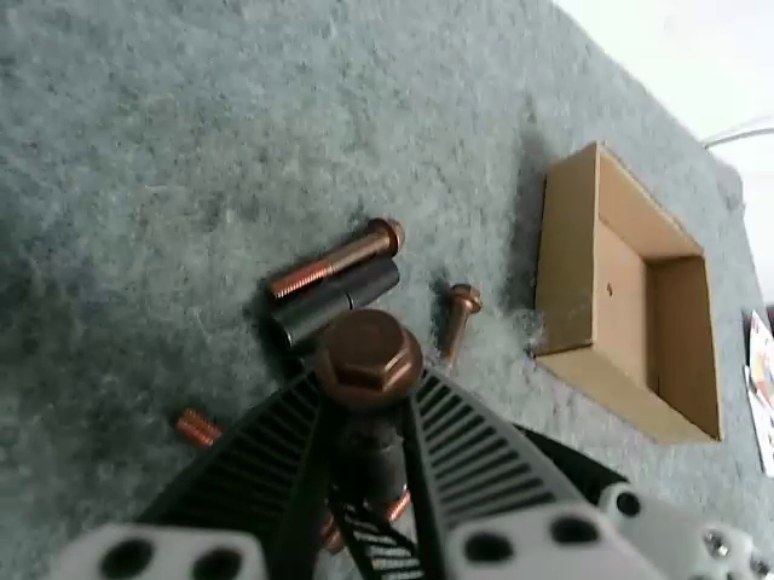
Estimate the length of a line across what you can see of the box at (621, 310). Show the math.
Physical size ≈ 17.7 cm
Edge pixels: (607, 150), (632, 423)
Size in the image = √((632 - 607)² + (423 - 150)²) = 274 px
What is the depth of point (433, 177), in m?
0.298
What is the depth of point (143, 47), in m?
0.208
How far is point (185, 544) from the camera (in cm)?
7.4
